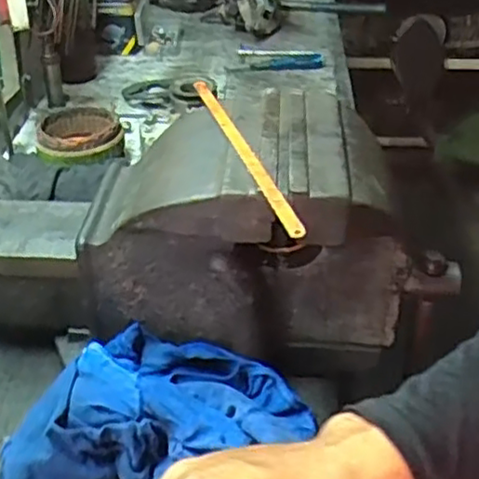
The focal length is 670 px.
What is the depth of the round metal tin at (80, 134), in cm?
104.4
